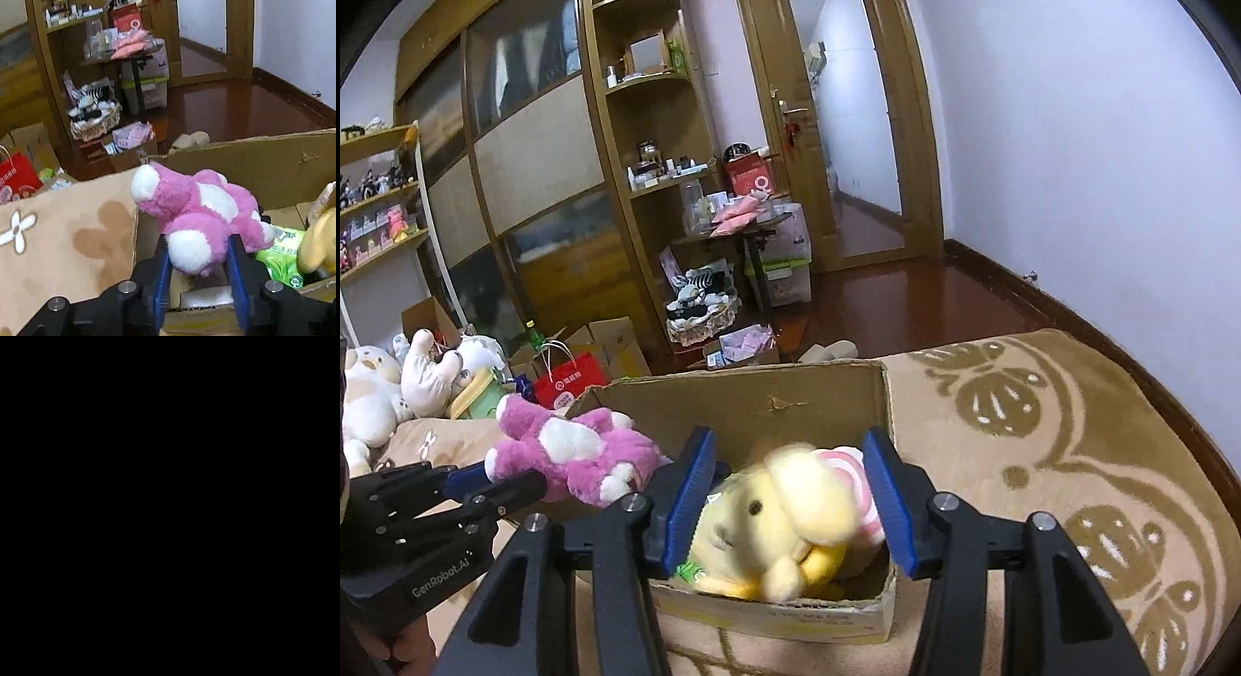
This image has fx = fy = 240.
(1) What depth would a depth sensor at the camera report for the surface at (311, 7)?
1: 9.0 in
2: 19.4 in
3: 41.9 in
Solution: 3: 41.9 in
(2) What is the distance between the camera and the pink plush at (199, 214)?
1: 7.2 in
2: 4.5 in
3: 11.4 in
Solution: 2: 4.5 in
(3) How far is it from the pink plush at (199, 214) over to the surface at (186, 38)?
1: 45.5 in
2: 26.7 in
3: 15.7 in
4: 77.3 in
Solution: 4: 77.3 in
